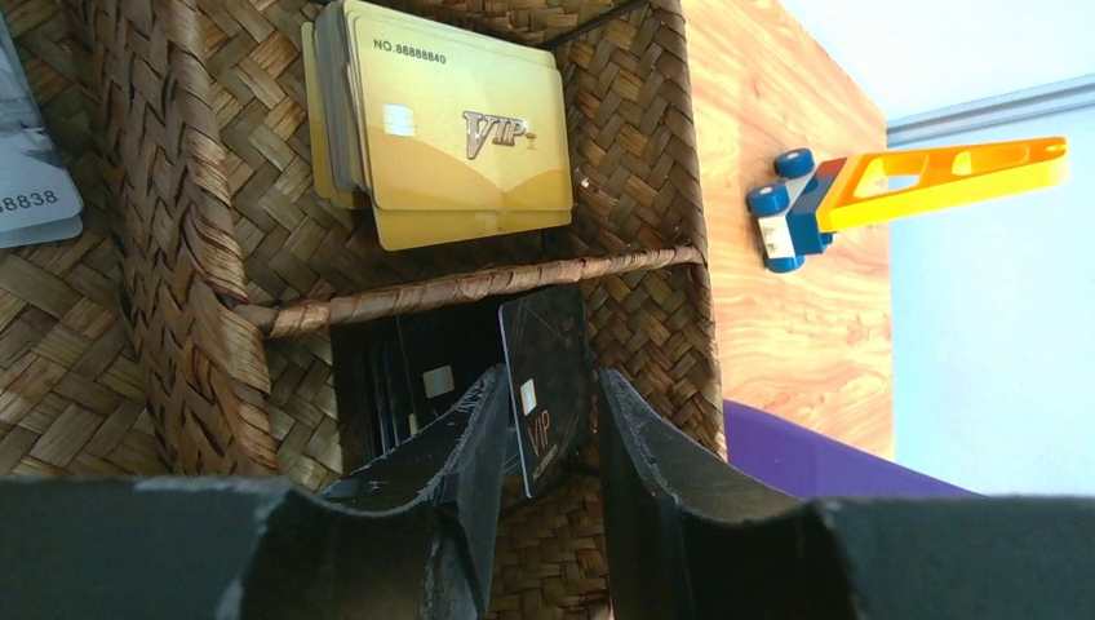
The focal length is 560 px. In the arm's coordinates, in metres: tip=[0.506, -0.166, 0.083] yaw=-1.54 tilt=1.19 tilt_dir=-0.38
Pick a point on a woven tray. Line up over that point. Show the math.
Woven tray: pixel (214, 136)
Where the gripper would land: (448, 380)
Gap right in the image ≈ -0.086 m
Gap up in the image ≈ 0.036 m
Image right, in the arm's axes = (cos(yaw), sin(yaw)) = (cos(-1.54), sin(-1.54)) = (0.031, -1.000)
Image up, in the arm's axes = (-sin(yaw), cos(yaw)) = (1.000, 0.031)
Move = gap right · image right + gap up · image up = -0.086 · (0.031, -1.000) + 0.036 · (1.000, 0.031) = (0.033, 0.087) m
Goal = tip + move = (0.506, -0.166) + (0.033, 0.087) = (0.539, -0.079) m
Distance to move = √(0.033² + 0.087²) = 0.093 m
Already lined up (within 0.02 m)? 0.093 ≥ 0.02, so no
